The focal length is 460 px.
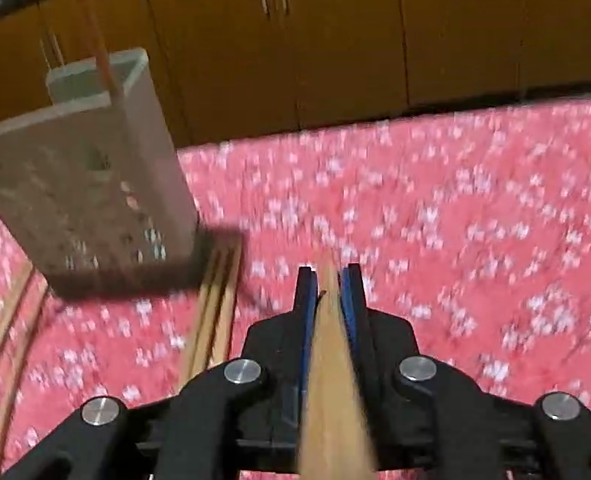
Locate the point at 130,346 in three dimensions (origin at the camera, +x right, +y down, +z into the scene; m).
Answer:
(-0.103, 0.069, 0.270)

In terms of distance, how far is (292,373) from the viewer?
86mm

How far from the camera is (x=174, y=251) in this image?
11.11 inches

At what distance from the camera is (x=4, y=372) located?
265 mm

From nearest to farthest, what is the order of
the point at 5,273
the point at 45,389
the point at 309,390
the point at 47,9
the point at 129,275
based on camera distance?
the point at 309,390 < the point at 45,389 < the point at 129,275 < the point at 5,273 < the point at 47,9

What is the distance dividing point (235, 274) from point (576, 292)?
0.696 feet

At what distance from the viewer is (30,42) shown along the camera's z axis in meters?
1.232

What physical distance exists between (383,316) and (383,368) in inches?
0.64

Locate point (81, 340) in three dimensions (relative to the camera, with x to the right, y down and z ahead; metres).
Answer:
(-0.141, 0.071, 0.278)

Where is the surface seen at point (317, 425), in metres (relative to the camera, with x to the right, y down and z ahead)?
(0.003, 0.030, 0.070)

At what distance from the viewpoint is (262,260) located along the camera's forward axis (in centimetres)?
30.6

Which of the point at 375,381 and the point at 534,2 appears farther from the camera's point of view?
the point at 534,2

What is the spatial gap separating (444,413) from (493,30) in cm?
150.4

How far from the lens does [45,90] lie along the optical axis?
1.356m

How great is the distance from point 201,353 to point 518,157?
27.5 centimetres

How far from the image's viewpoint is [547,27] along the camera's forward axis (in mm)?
1242

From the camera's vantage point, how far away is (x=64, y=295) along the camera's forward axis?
31.1 centimetres

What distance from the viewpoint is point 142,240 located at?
27.4cm

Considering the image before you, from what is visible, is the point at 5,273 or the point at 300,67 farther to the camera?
the point at 300,67

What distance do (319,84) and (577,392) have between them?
133.7cm

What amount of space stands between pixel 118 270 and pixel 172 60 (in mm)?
1202

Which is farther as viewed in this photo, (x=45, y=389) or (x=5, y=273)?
(x=5, y=273)

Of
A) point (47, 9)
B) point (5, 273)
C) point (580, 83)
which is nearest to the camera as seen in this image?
point (5, 273)
